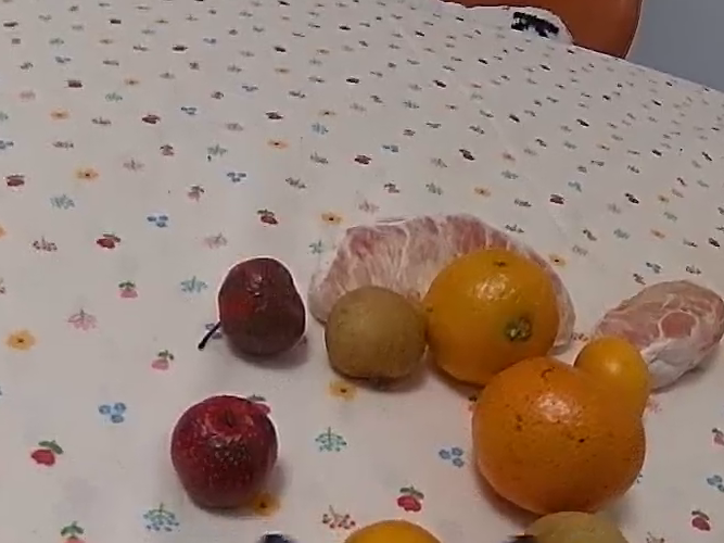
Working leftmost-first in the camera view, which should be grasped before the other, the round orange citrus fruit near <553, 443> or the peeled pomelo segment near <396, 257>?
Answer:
The peeled pomelo segment.
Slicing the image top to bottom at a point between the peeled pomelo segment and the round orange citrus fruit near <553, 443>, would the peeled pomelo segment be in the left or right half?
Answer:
Left.
